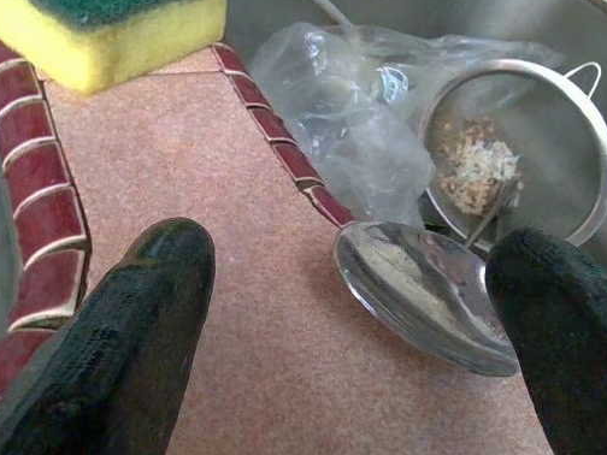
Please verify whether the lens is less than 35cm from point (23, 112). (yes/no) yes
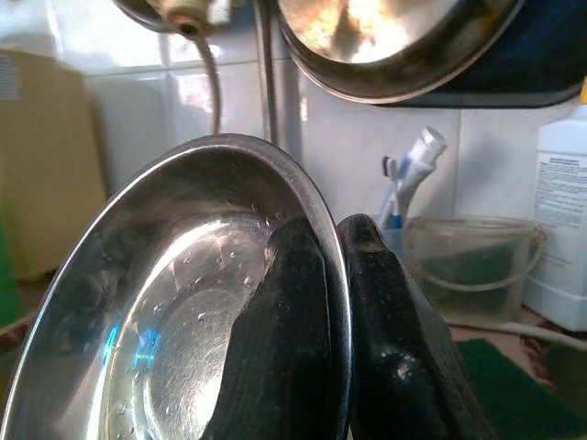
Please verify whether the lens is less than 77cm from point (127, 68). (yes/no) yes
